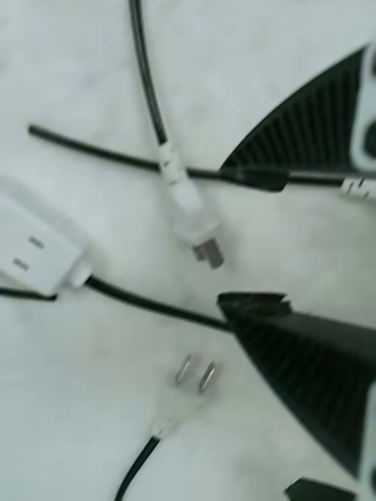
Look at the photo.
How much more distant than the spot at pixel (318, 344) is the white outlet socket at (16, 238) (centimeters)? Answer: 8.3
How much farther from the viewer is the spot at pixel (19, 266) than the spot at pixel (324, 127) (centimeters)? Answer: 9.1
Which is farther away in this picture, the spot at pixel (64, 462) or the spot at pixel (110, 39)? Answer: spot at pixel (64, 462)
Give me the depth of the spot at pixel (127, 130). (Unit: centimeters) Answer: 18.3
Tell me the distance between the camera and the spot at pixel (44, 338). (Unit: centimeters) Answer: 22.1
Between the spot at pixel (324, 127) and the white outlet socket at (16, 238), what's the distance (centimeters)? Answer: 13.2
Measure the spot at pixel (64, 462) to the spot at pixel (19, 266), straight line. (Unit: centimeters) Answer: 13.3
